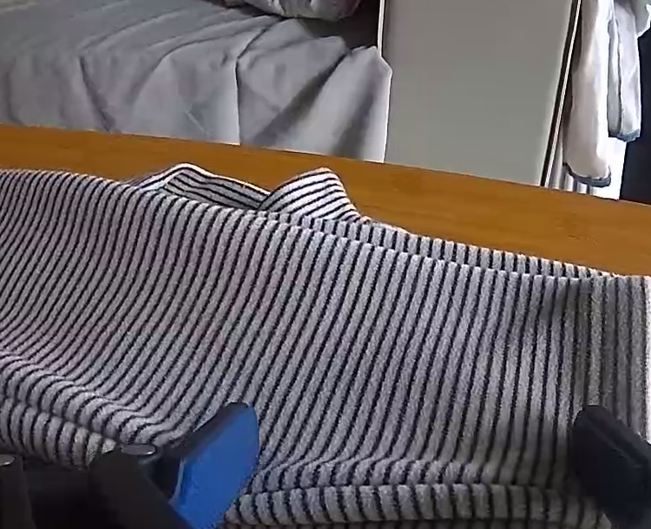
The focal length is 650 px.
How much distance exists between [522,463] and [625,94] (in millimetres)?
1015

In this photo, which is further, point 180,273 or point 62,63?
point 62,63

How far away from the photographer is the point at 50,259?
214mm

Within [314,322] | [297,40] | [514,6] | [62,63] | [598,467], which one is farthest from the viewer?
[62,63]

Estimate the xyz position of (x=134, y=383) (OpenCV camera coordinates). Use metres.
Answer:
(-0.053, 0.032, 0.171)

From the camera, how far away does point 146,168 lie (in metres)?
0.34

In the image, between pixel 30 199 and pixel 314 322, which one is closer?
pixel 314 322

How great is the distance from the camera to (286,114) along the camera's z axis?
0.83m

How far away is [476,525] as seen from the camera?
0.13 m

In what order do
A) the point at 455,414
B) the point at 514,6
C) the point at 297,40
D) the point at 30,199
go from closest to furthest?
1. the point at 455,414
2. the point at 30,199
3. the point at 514,6
4. the point at 297,40

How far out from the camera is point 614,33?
87.9cm

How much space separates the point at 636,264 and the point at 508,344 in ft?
0.39

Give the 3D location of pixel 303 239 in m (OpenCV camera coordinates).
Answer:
(-0.007, -0.008, 0.205)

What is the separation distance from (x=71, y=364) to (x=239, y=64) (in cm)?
71.3

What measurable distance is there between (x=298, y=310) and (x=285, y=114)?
67.5 cm

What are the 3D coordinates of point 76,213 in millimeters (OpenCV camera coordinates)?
(-89, -18, 220)

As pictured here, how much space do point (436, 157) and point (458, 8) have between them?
0.20 meters

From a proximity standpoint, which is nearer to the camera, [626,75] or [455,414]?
[455,414]

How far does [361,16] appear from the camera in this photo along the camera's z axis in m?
0.84

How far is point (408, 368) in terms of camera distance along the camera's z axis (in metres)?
0.18

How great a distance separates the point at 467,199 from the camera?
30.7 cm

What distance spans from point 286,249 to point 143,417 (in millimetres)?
72

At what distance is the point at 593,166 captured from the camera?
943 mm
